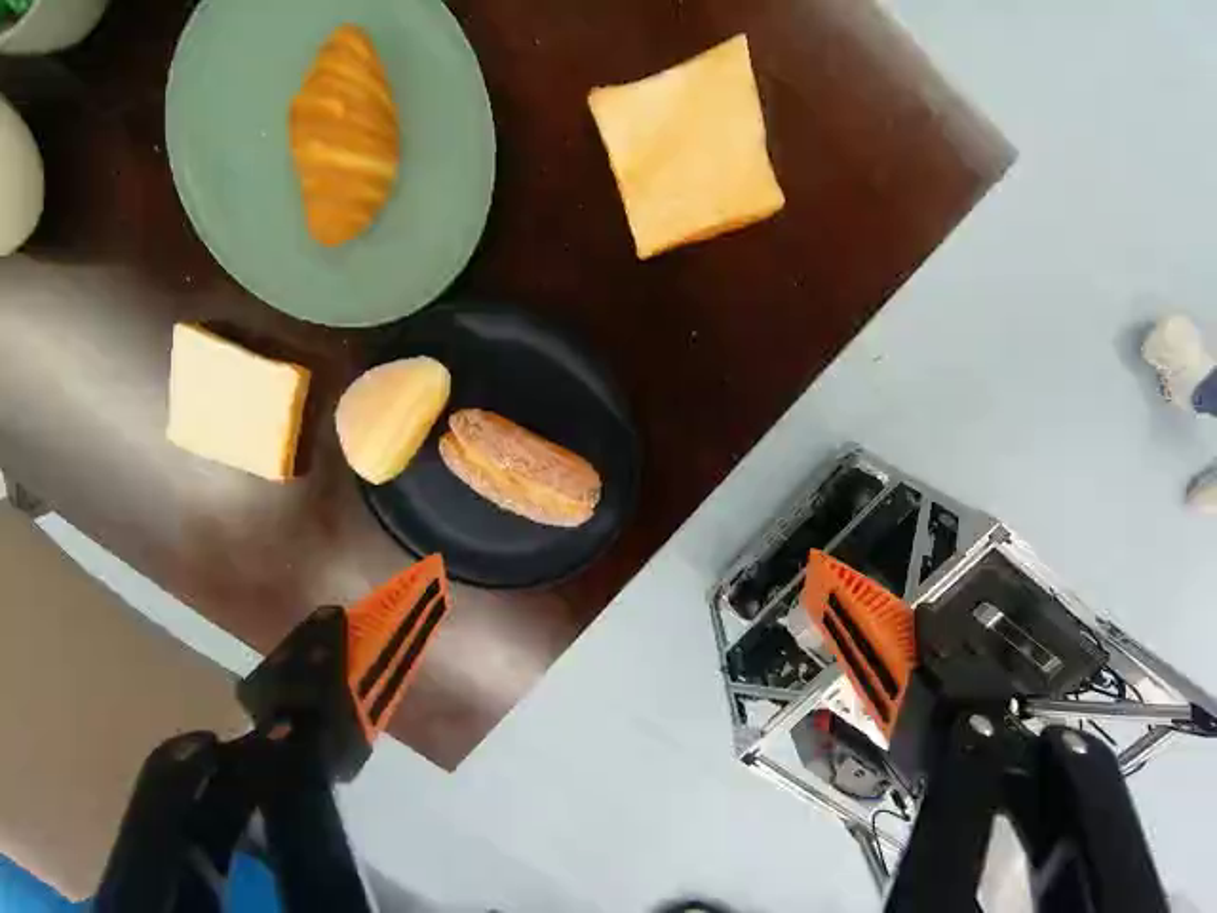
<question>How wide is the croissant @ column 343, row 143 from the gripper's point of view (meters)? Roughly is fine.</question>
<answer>around 0.08 m</answer>
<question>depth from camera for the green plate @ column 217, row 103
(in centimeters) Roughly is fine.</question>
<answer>around 33 cm</answer>
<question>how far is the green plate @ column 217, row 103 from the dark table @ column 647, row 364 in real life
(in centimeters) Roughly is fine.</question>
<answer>around 39 cm</answer>
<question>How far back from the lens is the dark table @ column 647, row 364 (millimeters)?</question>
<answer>around 383 mm</answer>
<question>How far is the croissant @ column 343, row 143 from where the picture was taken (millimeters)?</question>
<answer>around 326 mm</answer>
